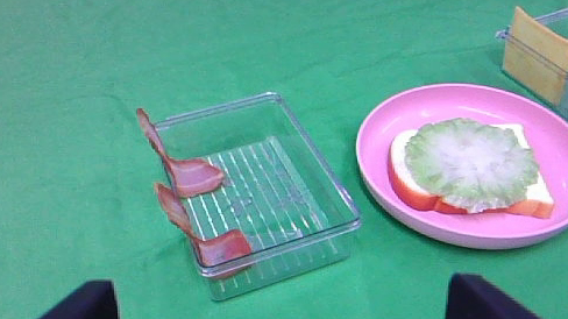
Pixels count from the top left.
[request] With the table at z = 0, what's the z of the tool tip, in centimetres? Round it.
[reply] 28
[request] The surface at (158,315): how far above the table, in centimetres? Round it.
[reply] 0
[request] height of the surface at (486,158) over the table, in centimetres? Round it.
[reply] 3
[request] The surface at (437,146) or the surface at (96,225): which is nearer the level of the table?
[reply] surface at (96,225)
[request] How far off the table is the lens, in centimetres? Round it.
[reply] 38
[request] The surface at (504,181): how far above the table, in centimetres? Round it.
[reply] 3
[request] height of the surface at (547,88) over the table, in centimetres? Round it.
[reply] 2
